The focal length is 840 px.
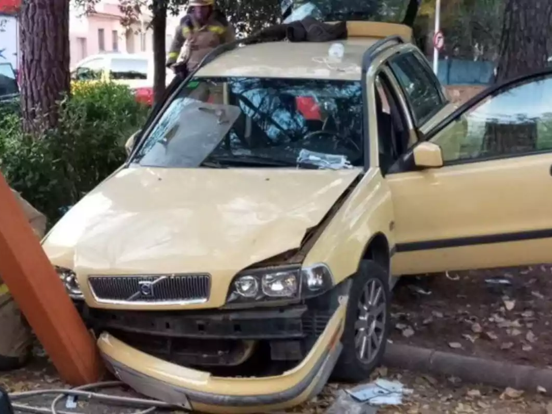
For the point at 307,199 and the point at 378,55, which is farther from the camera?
the point at 378,55

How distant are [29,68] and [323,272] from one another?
478 cm

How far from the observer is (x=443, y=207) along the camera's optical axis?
542 centimetres

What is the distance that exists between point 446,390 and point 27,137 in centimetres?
445

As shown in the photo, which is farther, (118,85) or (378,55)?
(118,85)

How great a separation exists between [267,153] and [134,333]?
153cm

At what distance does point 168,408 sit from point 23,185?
3132 millimetres

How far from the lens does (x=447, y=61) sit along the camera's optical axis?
29.2 meters

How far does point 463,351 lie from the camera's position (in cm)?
546

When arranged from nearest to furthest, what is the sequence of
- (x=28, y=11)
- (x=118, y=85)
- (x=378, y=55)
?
1. (x=378, y=55)
2. (x=28, y=11)
3. (x=118, y=85)

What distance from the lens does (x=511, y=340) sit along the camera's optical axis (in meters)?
5.63

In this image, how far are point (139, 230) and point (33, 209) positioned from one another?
1.07m

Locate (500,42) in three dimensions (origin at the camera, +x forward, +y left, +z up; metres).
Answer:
(8.46, -2.26, 1.66)

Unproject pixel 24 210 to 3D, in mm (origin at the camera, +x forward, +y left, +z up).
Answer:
(5243, 1566, -21)

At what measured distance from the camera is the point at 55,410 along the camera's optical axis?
456 cm

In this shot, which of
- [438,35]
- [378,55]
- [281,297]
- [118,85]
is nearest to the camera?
[281,297]

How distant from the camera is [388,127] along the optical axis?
5.79m

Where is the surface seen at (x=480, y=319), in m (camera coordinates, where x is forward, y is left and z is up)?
(6.00, -1.47, -0.81)

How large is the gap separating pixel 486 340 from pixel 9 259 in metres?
3.13

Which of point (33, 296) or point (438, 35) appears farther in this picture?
point (438, 35)

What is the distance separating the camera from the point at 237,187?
16.5ft

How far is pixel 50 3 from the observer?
7.77 metres

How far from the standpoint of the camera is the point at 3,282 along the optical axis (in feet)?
16.6
